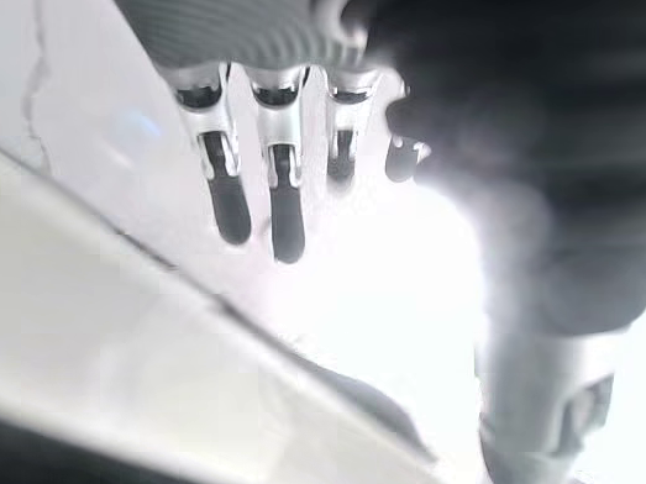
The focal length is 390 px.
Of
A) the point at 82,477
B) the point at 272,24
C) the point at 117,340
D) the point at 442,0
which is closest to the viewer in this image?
the point at 442,0

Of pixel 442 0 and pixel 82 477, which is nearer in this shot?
pixel 442 0

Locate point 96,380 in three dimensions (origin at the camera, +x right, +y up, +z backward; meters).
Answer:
(-0.058, -0.036, -0.102)

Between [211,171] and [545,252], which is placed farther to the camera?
[211,171]

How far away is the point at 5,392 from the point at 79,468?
0.094 ft

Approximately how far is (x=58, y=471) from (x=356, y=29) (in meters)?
0.114

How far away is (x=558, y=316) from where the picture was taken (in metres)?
0.063

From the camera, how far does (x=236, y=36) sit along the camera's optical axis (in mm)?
76

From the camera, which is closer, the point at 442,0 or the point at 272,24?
the point at 442,0

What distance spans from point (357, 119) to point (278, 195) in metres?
0.047

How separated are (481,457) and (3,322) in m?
0.118

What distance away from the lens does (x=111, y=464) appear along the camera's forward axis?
98 millimetres

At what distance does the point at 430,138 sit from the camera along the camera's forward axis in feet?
0.215

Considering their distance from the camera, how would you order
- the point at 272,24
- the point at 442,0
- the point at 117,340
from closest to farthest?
the point at 442,0
the point at 272,24
the point at 117,340

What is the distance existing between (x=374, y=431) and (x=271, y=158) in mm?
117

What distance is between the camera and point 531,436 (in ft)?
0.273

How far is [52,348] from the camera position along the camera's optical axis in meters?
0.110

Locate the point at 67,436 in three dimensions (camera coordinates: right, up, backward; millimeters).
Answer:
(-67, -51, -103)

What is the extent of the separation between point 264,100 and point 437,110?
9.2cm

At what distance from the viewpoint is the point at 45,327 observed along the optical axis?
0.344 ft

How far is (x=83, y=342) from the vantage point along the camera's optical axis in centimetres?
11.7

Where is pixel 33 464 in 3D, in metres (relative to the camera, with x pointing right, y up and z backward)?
(-0.064, -0.050, -0.087)

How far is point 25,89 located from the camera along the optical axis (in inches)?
22.96
